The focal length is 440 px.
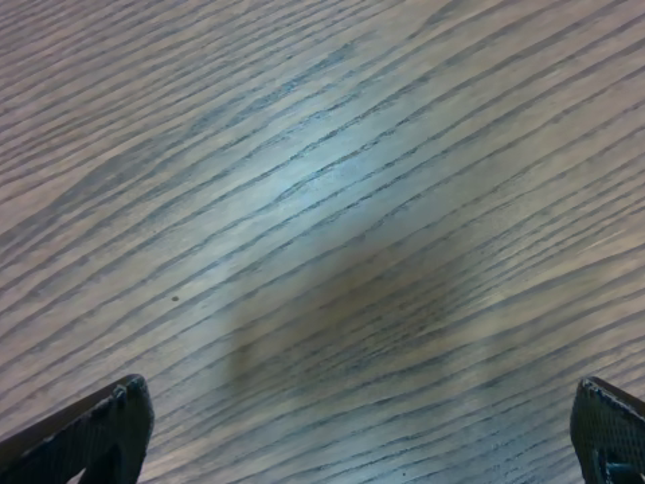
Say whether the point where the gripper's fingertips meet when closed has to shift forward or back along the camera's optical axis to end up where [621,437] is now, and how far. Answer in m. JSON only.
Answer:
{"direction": "back", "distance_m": 0.021}

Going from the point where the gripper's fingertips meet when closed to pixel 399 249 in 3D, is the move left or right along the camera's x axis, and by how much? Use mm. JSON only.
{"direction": "right", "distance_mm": 24}

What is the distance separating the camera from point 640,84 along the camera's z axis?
167 millimetres

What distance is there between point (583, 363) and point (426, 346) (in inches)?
2.58

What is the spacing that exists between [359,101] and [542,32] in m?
0.080

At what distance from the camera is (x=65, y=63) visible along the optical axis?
18.7cm

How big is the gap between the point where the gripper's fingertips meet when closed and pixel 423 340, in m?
0.088

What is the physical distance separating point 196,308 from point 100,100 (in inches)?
3.71

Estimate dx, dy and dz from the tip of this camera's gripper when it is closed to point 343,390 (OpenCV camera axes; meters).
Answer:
(0.001, 0.027, 0.085)

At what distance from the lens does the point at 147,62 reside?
184 mm

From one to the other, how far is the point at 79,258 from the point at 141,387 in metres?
0.112

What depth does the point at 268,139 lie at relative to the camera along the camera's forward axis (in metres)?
0.180

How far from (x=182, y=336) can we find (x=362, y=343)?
7.4 cm

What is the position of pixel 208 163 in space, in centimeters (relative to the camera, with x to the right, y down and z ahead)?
(-4.6, -3.2, 18.2)

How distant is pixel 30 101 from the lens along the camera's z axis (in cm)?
18.8

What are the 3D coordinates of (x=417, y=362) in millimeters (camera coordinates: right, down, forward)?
(39, 49, 176)

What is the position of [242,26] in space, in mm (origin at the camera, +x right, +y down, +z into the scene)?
(-32, -88, 180)

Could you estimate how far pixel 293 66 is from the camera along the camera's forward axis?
0.179m

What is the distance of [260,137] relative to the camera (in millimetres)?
180

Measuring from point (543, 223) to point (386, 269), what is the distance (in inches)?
2.64

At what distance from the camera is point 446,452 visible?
176mm

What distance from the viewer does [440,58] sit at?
17.4 centimetres
